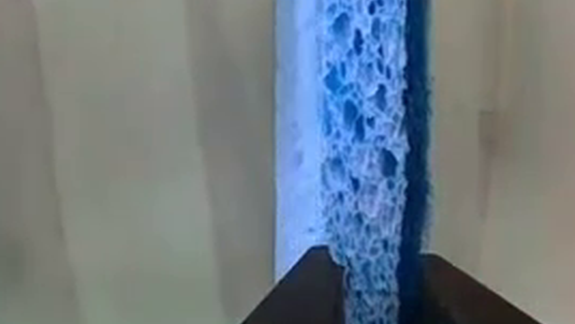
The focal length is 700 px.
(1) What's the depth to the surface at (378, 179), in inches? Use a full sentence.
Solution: Seen from the camera, the surface at (378, 179) lies at a depth of 3.9 inches.
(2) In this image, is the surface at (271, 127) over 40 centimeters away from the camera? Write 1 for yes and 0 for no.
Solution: 0
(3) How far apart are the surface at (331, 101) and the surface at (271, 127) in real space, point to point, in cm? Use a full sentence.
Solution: Measured in 3D, the distance from the surface at (331, 101) to the surface at (271, 127) is 12.1 centimeters.
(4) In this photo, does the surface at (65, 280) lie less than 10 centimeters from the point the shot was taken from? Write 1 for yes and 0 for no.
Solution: 0
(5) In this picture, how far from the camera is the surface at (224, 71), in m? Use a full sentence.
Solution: From where the picture was taken, the surface at (224, 71) is about 0.216 meters away.
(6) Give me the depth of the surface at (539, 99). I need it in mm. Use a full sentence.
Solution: The distance from the camera to the surface at (539, 99) is 226 millimeters.
